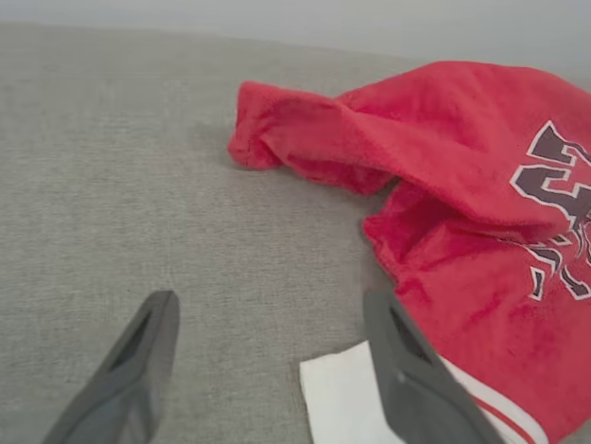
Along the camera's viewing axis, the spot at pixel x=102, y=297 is 223 mm out.
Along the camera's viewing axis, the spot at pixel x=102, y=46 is 349 mm out.
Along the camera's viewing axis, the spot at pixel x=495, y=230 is 256 mm out.
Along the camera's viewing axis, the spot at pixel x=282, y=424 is 208 mm out.
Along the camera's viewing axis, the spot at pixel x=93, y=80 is 321 mm out.
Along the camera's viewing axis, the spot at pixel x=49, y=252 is 233 mm out.
